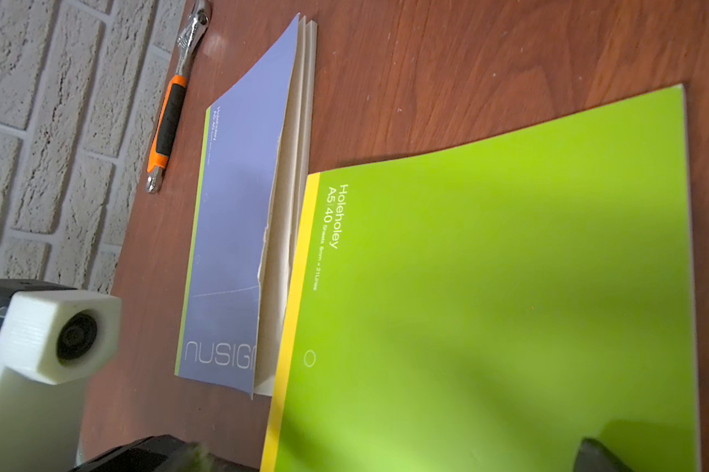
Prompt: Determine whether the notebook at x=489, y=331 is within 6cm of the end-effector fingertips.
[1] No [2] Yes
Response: 2

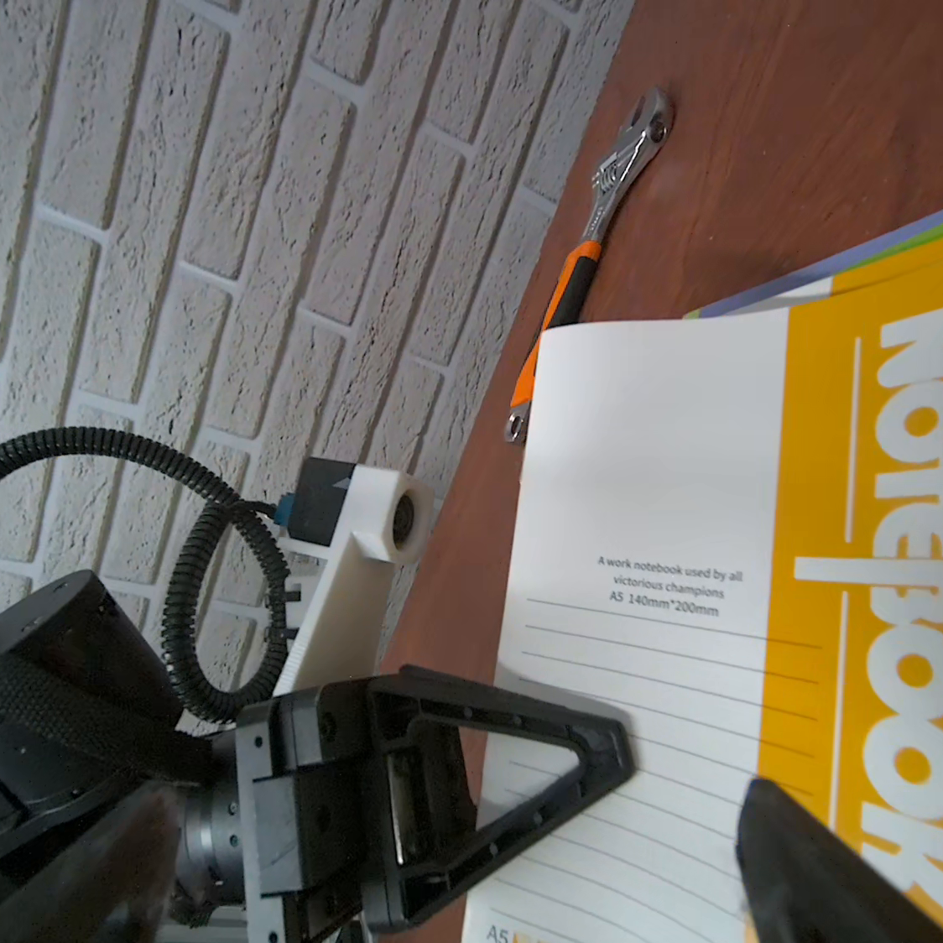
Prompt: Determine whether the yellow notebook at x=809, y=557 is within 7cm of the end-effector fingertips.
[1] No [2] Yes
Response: 1

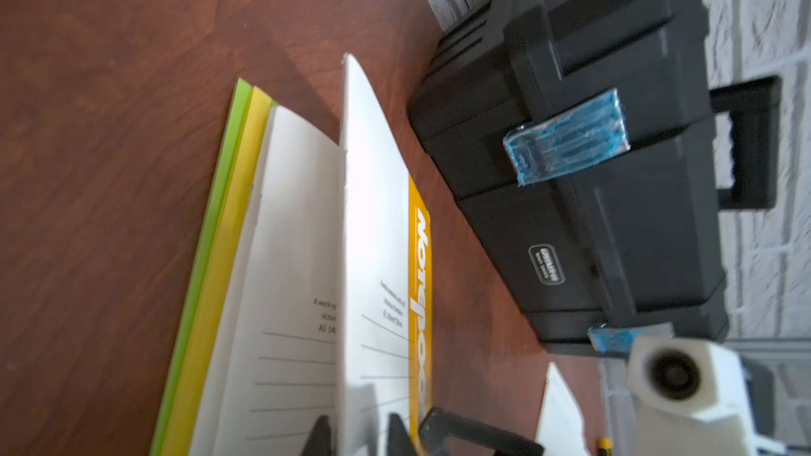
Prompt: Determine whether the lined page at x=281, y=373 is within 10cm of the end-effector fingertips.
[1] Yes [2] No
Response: 1

